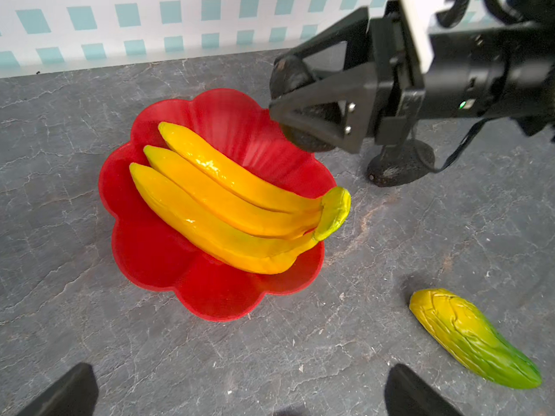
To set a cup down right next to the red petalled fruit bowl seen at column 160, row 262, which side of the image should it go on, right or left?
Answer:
Left
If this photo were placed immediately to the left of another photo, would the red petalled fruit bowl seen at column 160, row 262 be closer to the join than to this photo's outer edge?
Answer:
No
